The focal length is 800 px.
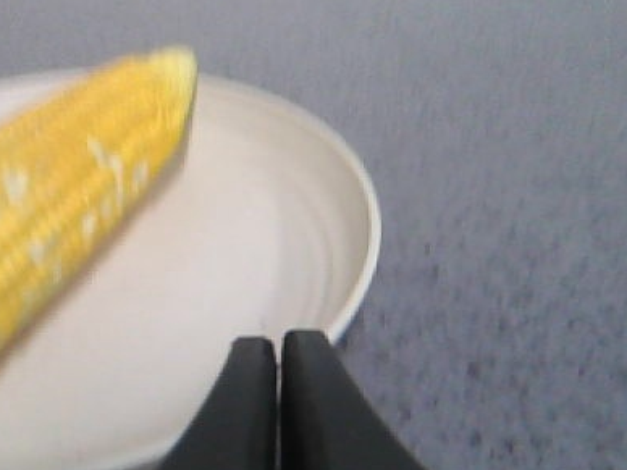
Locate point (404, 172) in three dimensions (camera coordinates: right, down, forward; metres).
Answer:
(0.035, -0.025, 0.313)

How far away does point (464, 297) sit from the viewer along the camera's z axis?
0.255 m

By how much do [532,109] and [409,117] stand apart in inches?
2.19

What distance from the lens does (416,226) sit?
0.284 meters

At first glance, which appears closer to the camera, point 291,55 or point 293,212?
point 293,212

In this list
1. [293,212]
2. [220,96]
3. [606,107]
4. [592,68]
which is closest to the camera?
[293,212]

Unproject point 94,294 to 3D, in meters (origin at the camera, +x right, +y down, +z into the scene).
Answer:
(-0.067, 0.018, 0.243)

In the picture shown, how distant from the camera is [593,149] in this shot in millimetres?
329

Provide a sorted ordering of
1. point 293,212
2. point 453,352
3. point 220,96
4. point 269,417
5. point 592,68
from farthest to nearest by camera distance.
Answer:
point 592,68
point 220,96
point 293,212
point 453,352
point 269,417

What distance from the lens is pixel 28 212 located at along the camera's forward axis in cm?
22.1

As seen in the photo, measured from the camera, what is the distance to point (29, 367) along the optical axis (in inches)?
8.60

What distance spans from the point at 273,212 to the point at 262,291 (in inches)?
1.50

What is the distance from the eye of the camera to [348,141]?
12.99 inches

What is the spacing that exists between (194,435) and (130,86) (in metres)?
0.206

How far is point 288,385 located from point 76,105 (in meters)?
0.182

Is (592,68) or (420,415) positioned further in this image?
(592,68)

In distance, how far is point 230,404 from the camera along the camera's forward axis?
0.313 feet

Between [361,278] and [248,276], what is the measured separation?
0.137 ft

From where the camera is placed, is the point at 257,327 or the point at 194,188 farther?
the point at 194,188

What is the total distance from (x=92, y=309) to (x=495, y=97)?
0.212m

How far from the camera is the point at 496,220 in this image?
288 millimetres

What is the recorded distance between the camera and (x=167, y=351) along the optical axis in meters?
0.222

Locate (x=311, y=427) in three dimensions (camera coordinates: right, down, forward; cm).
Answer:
(0.0, 2.2, 9.2)
